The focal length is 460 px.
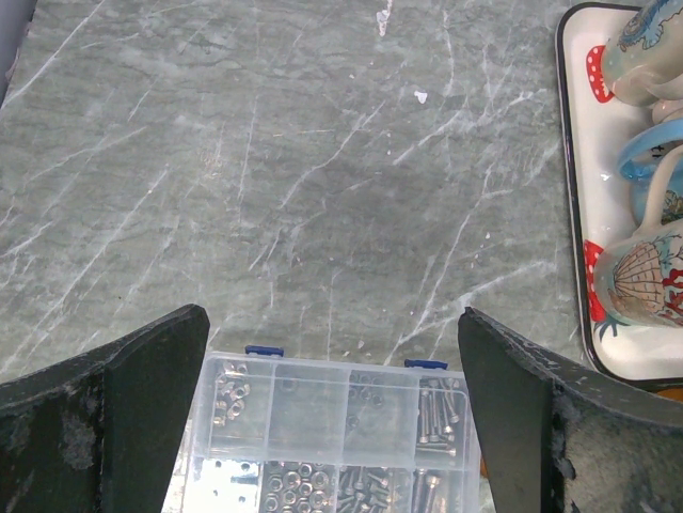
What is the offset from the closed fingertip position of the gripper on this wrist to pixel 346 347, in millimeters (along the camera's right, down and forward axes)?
(8, 54, 215)

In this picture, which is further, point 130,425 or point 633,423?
point 130,425

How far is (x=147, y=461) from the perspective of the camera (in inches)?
4.12

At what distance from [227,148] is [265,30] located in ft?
0.364

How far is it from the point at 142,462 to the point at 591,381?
9.6 centimetres

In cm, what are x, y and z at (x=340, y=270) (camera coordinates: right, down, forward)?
(0.0, 1.2, 37.3)

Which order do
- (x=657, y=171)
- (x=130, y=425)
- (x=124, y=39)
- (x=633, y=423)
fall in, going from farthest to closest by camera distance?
(x=124, y=39) → (x=657, y=171) → (x=130, y=425) → (x=633, y=423)

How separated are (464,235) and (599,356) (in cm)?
15.2

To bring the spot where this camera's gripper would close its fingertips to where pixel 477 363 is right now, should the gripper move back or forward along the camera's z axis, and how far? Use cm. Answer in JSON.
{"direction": "back", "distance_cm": 2.0}

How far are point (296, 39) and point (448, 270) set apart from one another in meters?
0.239

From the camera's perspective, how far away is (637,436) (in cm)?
6.0

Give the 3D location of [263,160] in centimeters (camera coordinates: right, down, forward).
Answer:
(-6.4, -7.8, 37.8)

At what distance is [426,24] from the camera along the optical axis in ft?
1.373

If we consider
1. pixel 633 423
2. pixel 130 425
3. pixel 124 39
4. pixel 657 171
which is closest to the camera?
pixel 633 423

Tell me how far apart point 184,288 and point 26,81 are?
0.673 ft

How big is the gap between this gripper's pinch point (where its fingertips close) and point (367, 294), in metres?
0.225

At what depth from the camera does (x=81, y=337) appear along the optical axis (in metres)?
0.339

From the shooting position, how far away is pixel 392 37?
0.411 metres

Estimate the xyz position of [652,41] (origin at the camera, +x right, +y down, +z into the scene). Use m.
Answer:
(0.251, -0.174, 0.365)

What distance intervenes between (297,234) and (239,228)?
46mm

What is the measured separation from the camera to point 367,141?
0.393 metres

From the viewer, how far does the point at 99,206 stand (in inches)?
13.98

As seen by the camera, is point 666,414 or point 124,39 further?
point 124,39

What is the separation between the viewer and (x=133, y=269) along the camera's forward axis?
1.153 ft

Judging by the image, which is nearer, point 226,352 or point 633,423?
point 633,423

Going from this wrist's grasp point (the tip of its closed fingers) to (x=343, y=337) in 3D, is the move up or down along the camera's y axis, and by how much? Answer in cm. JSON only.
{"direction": "down", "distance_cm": 4.5}

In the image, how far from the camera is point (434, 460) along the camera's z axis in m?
0.341
